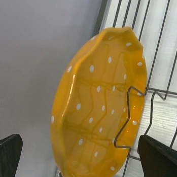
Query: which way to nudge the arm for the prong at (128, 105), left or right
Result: right
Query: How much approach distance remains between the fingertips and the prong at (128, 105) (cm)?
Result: 10.1 cm
